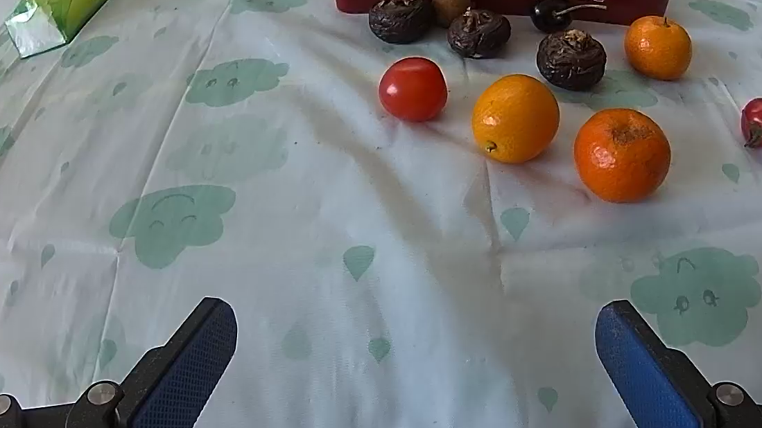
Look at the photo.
In reality, the red tomato at (411, 88) is 3.1 centimetres wide.
The z-distance from the camera to the small orange at (515, 116) is 16.7 centimetres.
